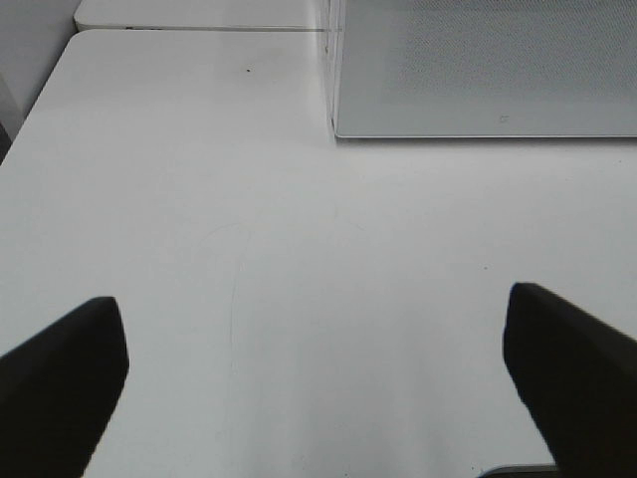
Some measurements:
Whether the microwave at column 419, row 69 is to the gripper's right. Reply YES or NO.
YES
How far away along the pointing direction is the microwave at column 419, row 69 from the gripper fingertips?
388 millimeters
